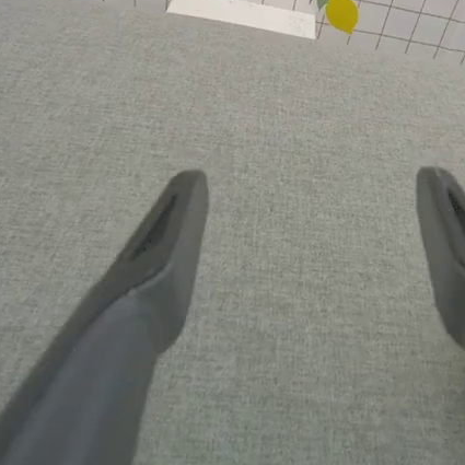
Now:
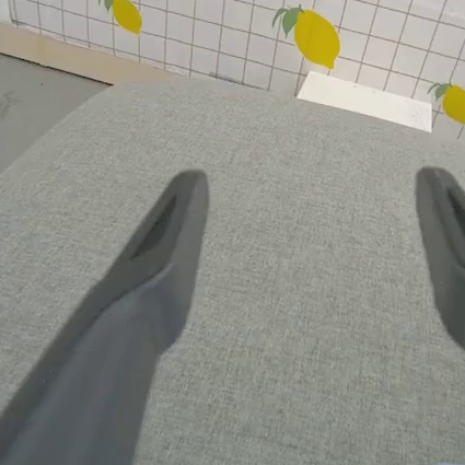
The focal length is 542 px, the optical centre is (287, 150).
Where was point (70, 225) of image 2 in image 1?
out of view
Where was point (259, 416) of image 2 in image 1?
hidden
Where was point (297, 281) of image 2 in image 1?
[94, 236]
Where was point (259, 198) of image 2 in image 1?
[53, 132]
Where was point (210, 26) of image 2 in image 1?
out of view
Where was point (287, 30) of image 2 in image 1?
out of view
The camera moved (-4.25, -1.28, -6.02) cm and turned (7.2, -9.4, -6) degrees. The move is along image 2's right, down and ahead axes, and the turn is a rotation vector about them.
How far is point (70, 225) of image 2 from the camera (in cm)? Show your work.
Match in image 1: out of view, so can't triangulate
Estimated depth: about 25.7 cm
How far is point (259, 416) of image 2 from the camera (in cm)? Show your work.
Match in image 1: hidden, so can't triangulate
Estimated depth: about 19.1 cm
